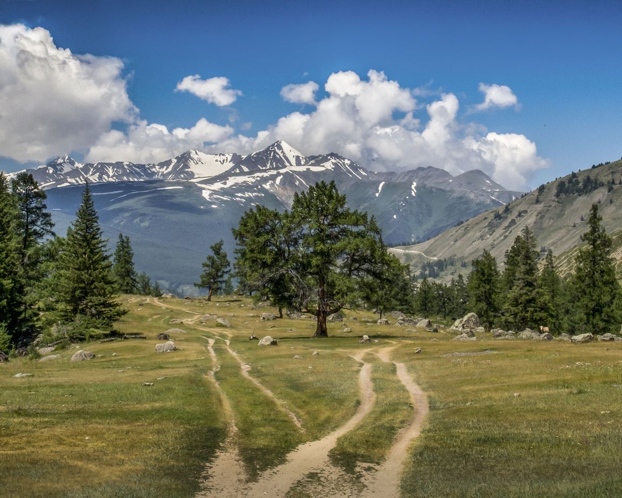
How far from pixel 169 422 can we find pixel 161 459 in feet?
16.6

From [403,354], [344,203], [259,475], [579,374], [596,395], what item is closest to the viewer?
[259,475]

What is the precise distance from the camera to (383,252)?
61.9 metres

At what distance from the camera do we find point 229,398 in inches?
1104

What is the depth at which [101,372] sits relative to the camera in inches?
1446

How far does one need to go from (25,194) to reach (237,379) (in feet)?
201

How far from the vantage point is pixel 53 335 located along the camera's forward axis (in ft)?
211

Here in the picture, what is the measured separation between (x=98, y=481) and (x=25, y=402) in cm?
1290

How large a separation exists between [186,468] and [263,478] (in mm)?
2732

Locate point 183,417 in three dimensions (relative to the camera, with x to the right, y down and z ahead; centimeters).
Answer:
(-625, 824, 2266)

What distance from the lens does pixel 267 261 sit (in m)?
63.8

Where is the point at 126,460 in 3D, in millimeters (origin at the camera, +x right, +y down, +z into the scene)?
(-6527, 7494, 16375)

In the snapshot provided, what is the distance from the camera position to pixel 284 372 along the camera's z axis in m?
36.8

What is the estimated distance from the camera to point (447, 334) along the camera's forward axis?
75625 millimetres

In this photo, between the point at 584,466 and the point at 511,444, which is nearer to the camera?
the point at 584,466

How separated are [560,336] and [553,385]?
39677mm

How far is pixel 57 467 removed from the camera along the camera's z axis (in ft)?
49.9

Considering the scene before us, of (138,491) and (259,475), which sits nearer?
(138,491)

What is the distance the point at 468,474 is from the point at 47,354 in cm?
5440

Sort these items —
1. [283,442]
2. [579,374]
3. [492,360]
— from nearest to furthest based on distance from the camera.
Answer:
[283,442] → [579,374] → [492,360]

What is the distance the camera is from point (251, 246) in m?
64.1

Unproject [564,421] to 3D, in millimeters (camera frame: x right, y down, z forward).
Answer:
(11104, 7543, 20219)

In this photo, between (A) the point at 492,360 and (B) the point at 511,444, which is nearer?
(B) the point at 511,444
